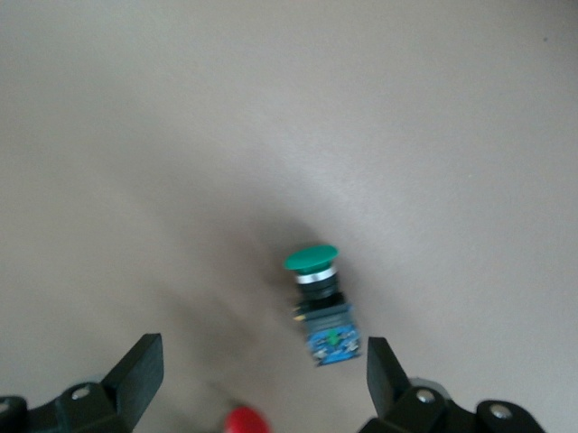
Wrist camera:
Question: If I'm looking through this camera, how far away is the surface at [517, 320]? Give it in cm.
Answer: around 26 centimeters

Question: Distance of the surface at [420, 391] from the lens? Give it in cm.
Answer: around 11 centimeters

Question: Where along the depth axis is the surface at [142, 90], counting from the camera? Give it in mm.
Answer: around 263 millimeters

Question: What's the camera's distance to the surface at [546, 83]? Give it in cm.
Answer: around 25 centimeters

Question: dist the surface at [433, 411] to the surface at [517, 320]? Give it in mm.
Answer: around 210 millimeters

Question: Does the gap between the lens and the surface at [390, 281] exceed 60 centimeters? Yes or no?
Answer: no

